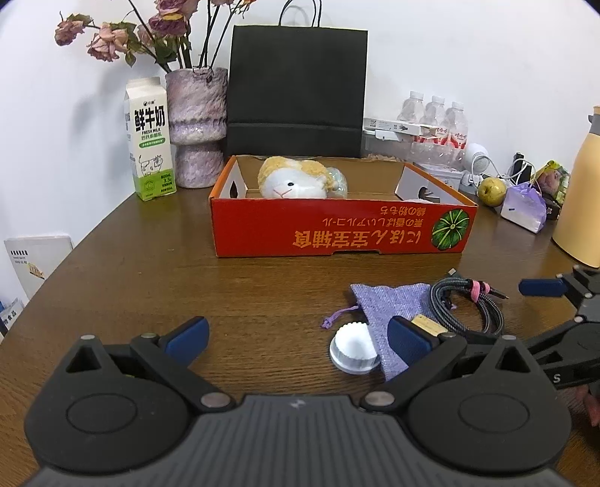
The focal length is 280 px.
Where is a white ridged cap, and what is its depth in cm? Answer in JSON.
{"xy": [353, 352], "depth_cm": 17.9}
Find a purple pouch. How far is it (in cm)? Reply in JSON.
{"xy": [390, 304], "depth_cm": 23.8}
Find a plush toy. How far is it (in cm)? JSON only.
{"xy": [293, 182], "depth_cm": 29.3}
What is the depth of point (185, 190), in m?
0.515
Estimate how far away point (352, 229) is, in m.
0.302
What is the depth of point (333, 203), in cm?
28.2
